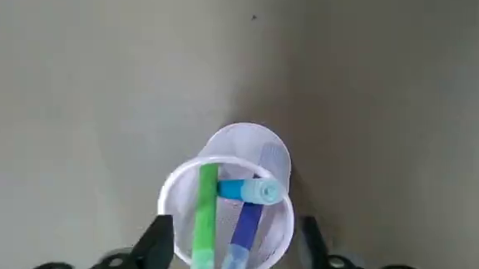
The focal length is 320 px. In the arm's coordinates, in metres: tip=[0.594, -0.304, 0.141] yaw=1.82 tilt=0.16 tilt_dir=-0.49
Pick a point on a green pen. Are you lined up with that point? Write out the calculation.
Green pen: pixel (201, 268)
Going straight down, the gripper lands at: (249, 188)
Error right in the picture: about -0.030 m
Error up in the picture: about -0.051 m
Picture right, in the arm's axes = (cos(yaw), sin(yaw)) = (cos(1.82), sin(1.82)) = (-0.247, 0.969)
Picture up, in the arm's axes = (-sin(yaw), cos(yaw)) = (-0.969, -0.247)
Move = error right * picture right + error up * picture up = -0.030 * (-0.247, 0.969) + (-0.051) * (-0.969, -0.247) = (0.057, -0.016) m
New position = tip + move = (0.594, -0.304) + (0.057, -0.016) = (0.651, -0.320) m
Distance to move = sqrt(0.057^2 + (-0.016)^2) = 0.059 m
Lined up (within 0.02 m)? 0.059 >= 0.02, so no
